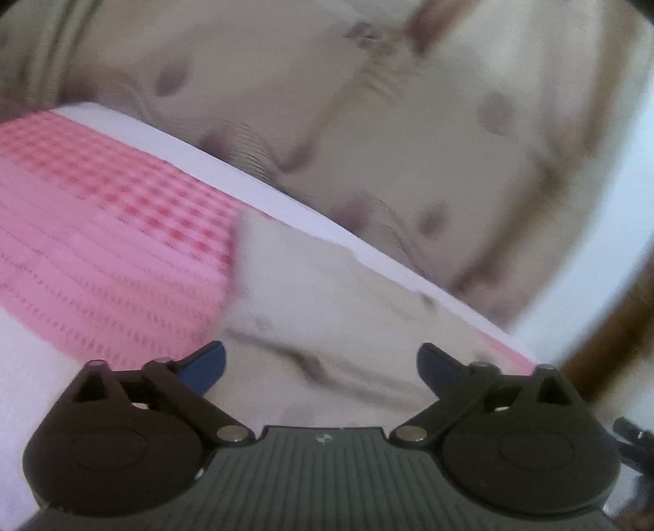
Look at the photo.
the leaf-print curtain at pixel [368, 143] depth estimate:
453 mm
depth reading for the spot at pixel [126, 362]:
139 mm
less depth (the spot at pixel [477, 307] vs the pink checked cloth at pixel [102, 213]):
The pink checked cloth at pixel [102, 213]
